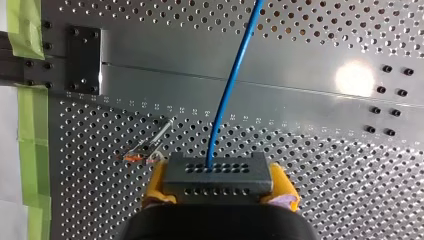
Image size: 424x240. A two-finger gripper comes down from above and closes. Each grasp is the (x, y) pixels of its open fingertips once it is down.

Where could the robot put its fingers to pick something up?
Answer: [[142, 167], [144, 134]]

